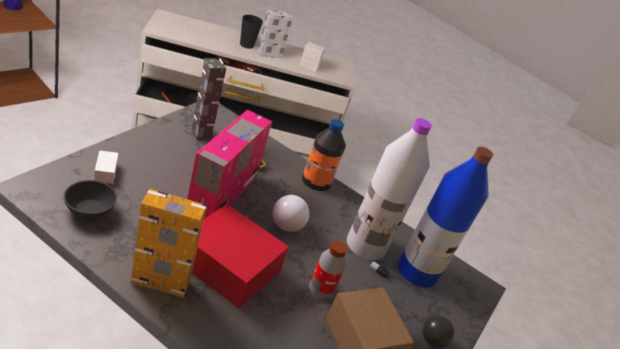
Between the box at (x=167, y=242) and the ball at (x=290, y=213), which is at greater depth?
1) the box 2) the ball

2

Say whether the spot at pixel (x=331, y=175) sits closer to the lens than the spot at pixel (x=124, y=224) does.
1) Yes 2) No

2

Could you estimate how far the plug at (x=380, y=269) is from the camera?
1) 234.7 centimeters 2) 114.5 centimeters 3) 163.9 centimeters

2

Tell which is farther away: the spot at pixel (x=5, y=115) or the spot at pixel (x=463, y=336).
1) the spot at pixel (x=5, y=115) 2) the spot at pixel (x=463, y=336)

1

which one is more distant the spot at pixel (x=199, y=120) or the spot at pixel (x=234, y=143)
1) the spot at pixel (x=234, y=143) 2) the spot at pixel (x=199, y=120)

2

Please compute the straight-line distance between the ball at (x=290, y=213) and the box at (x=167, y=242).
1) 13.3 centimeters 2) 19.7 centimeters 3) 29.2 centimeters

3

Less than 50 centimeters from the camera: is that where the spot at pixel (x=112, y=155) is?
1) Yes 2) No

2

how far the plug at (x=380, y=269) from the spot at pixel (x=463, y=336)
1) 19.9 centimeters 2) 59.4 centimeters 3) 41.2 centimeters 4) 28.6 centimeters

1

